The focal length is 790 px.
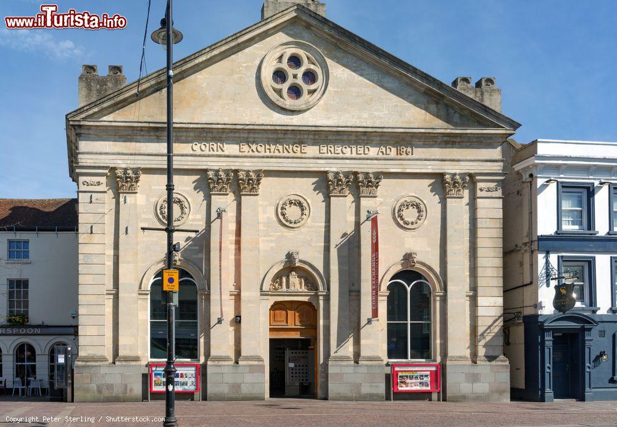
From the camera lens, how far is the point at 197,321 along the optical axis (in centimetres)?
3066

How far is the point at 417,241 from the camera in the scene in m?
31.7

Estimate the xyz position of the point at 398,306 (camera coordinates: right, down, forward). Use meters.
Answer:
(3.61, 3.70, 31.62)

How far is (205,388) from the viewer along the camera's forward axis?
30.1 metres

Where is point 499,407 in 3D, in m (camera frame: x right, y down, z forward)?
(7.00, 7.10, 28.98)

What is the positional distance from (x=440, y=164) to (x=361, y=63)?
5.17m

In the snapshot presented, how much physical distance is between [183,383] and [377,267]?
858cm

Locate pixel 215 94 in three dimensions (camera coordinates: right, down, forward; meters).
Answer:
(-3.65, -4.66, 31.12)

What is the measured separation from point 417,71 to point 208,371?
14.3m

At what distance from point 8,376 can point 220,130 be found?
1721 centimetres

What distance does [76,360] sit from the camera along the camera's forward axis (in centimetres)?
2959

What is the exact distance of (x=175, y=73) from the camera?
30719 millimetres

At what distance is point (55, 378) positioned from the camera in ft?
102

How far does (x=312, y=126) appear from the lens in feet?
103

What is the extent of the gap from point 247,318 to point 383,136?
901 centimetres

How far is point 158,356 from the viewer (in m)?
30.4

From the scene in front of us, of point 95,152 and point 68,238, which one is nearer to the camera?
point 95,152

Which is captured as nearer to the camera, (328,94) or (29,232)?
(328,94)

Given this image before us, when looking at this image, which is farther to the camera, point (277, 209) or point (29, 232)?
point (29, 232)

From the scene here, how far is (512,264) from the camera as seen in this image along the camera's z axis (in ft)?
110

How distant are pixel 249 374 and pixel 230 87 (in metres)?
11.2
